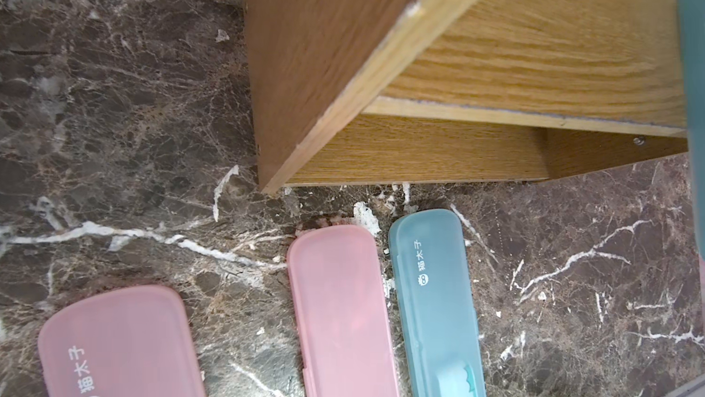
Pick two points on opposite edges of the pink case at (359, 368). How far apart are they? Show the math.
Actual span ~ 7.7 cm
Endpoints: (304, 377), (394, 363)
Apparent span = sqrt((394 - 304)**2 + (377 - 363)**2) = 91 px
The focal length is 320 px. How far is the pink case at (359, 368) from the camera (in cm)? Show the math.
Distance from the camera = focal length * actual span / apparent span = 320 * 7.7 / 91 = 27.1 cm
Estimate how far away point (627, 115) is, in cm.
14.8
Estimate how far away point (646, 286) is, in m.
0.468
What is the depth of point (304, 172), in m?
0.239
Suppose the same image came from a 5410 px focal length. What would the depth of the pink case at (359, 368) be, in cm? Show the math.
Distance from the camera = focal length * actual span / apparent span = 5410 * 7.7 / 91 = 457.8 cm
